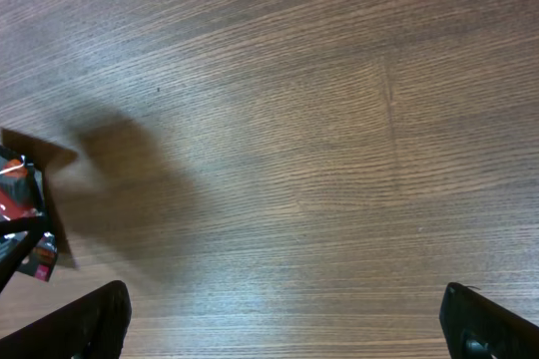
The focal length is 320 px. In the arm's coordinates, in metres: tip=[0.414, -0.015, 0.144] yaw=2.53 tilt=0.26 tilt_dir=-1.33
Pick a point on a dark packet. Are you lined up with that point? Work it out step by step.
Dark packet: pixel (10, 178)
Going straight down, the gripper lands at: (327, 173)
Offset right in the image ≈ -0.286 m
Offset up in the image ≈ -0.016 m
Image right, in the arm's axes = (cos(yaw), sin(yaw)) = (cos(2.53), sin(2.53)) = (-0.819, 0.574)
Image up, in the arm's axes = (-sin(yaw), cos(yaw)) = (-0.574, -0.819)
Move = offset right × image right + offset up × image up = -0.286 × (-0.819, 0.574) + (-0.016) × (-0.574, -0.819) = (0.243, -0.151) m
Goal = tip + move = (0.414, -0.015) + (0.243, -0.151) = (0.657, -0.166) m
Distance to move = √(0.243² + (-0.151)²) = 0.286 m
Lined up (within 0.02 m)? 0.286 ≥ 0.02, so no
